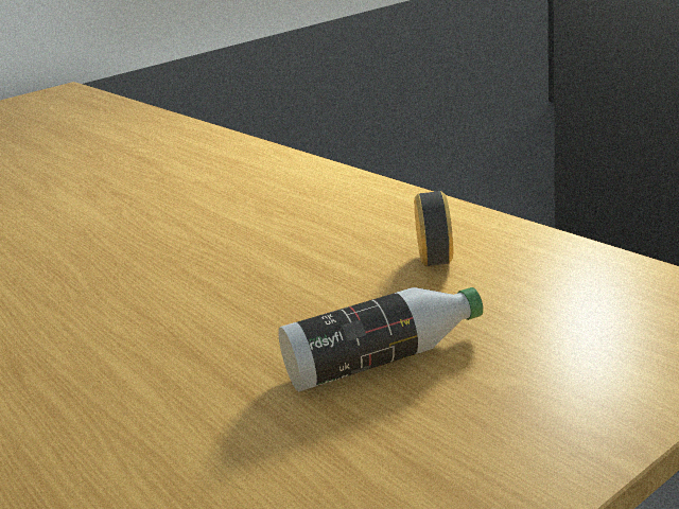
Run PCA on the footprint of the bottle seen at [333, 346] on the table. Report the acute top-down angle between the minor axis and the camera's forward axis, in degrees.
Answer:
21°.
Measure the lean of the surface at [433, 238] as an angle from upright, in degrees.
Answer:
10°.
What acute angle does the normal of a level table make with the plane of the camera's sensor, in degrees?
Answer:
25°.
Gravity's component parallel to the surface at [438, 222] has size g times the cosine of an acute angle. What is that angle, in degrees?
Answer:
33°.
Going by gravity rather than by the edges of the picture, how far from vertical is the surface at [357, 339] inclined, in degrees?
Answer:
30°.
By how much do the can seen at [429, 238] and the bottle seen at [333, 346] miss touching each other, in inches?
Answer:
4.1 inches.
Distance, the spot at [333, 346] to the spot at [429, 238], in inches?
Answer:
8.9 inches.
